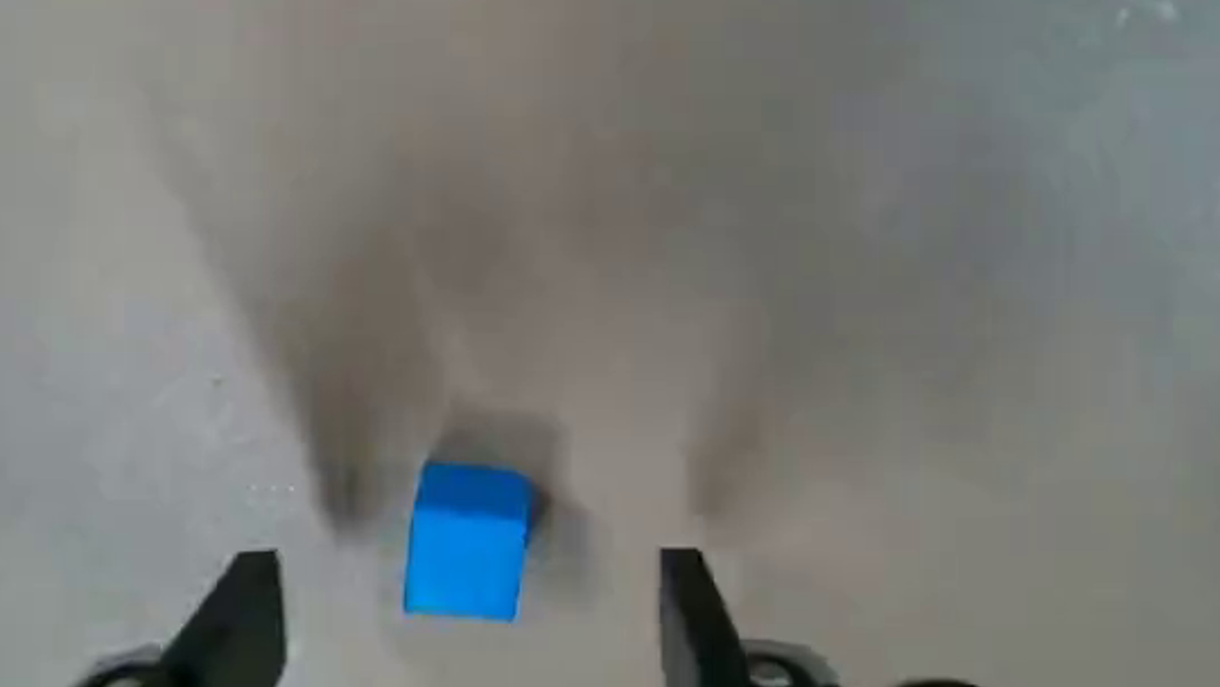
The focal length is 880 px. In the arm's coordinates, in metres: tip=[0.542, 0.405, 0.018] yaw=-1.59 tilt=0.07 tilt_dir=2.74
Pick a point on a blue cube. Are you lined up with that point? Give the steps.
Blue cube: pixel (473, 509)
Going straight down, the gripper lands at: (476, 572)
Gap right in the image ≈ 0.000 m
Gap up in the image ≈ 0.013 m
Image right, in the arm's axes = (cos(yaw), sin(yaw)) = (cos(-1.59), sin(-1.59)) = (-0.019, -1.000)
Image up, in the arm's axes = (-sin(yaw), cos(yaw)) = (1.000, -0.019)
Move = gap right * image right + gap up * image up = 0.000 * (-0.019, -1.000) + 0.013 * (1.000, -0.019) = (0.013, 0.000) m
New position = tip + move = (0.542, 0.405) + (0.013, 0.000) = (0.555, 0.405) m
Distance to move = sqrt(0.013^2 + 0.000^2) = 0.013 m
Lined up (within 0.02 m)? 0.013 < 0.02, so yes
